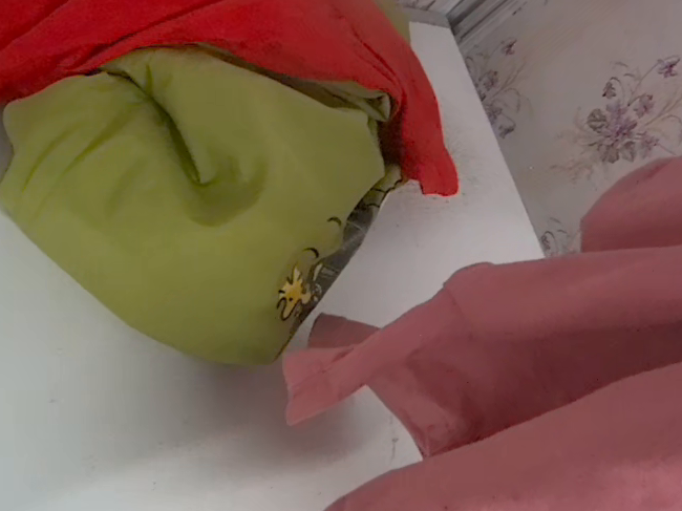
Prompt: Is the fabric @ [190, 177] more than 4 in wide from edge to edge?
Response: Yes

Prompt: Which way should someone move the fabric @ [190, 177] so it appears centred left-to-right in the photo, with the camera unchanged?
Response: right

